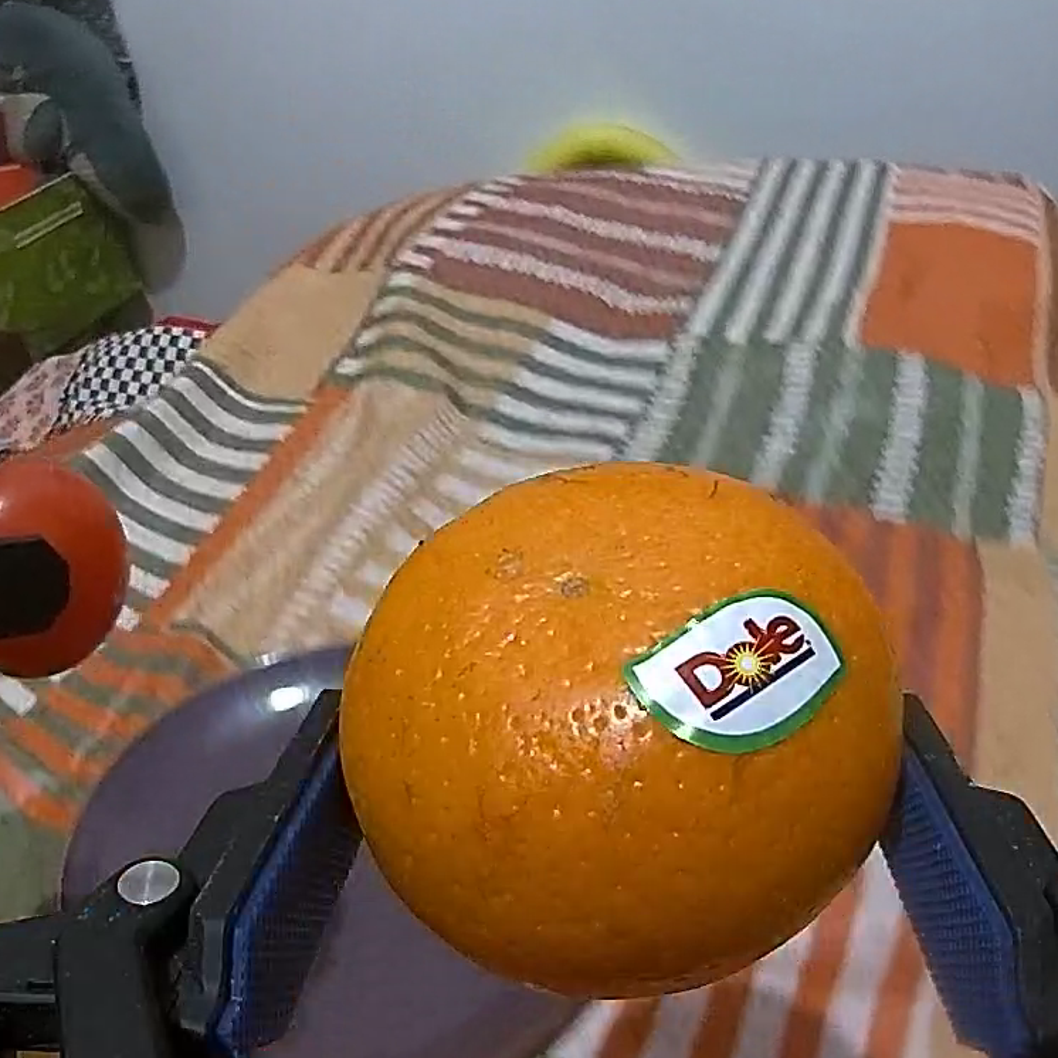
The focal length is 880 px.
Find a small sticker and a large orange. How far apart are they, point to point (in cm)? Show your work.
Small sticker: pixel (752, 664), depth ≈ 8.0 cm
Large orange: pixel (619, 715), depth ≈ 7.7 cm
Offset in the image plane ≈ 1.3 cm
Depth offset = 8.0 − 7.7 = 0.3 cm
Total distance = √(offset in the image plane² + depth offset²) = √(1.3² + 0.3²) = 1.3 cm
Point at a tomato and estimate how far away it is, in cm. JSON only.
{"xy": [51, 504], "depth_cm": 15.0}
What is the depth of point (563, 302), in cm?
54.5
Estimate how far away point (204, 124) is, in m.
1.399
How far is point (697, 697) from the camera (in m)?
0.078
